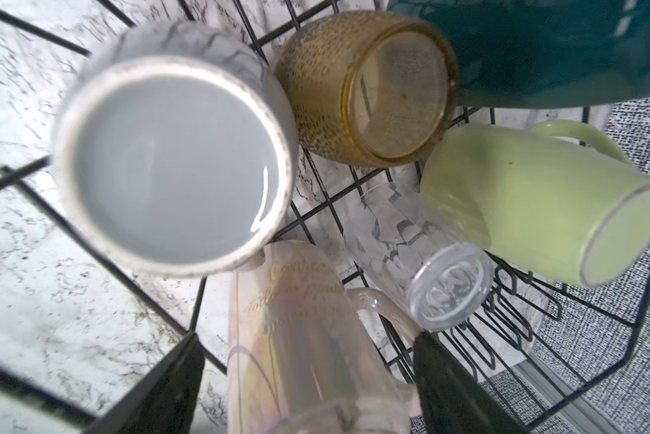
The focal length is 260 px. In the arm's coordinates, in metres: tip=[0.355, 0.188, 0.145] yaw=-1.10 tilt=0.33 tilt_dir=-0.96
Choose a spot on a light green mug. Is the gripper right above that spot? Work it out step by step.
Light green mug: at (554, 204)
Where the gripper would land: (249, 198)
Gap right in the image ≈ 0.141 m
Gap up in the image ≈ 0.028 m, after correcting for the viewing angle (in raw pixels, the point is below the landing spot)
Image right, in the arm's axes = (cos(yaw), sin(yaw)) = (cos(-1.10), sin(-1.10)) = (0.454, -0.891)
Image up, in the arm's axes = (-sin(yaw), cos(yaw)) = (0.891, 0.454)
Move = gap right · image right + gap up · image up = 0.141 · (0.454, -0.891) + 0.028 · (0.891, 0.454) = (0.089, -0.113) m
New position = tip + move = (0.355, 0.188) + (0.089, -0.113) = (0.444, 0.075) m
Distance to move = √(0.089² + (-0.113)²) = 0.144 m
Lined up (within 0.02 m)? 0.144 ≥ 0.02, so no
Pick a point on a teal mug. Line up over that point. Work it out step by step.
Teal mug: at (559, 39)
Where the gripper would land: (249, 198)
Gap right in the image ≈ 0.095 m
Gap up in the image ≈ 0.095 m
Image right, in the arm's axes = (cos(yaw), sin(yaw)) = (cos(-1.10), sin(-1.10)) = (0.454, -0.891)
Image up, in the arm's axes = (-sin(yaw), cos(yaw)) = (0.891, 0.454)
Move = gap right · image right + gap up · image up = 0.095 · (0.454, -0.891) + 0.095 · (0.891, 0.454) = (0.128, -0.042) m
New position = tip + move = (0.355, 0.188) + (0.128, -0.042) = (0.483, 0.146) m
Distance to move = √(0.128² + (-0.042)²) = 0.135 m
Lined up before the move (within 0.02 m)? 0.135 ≥ 0.02, so no
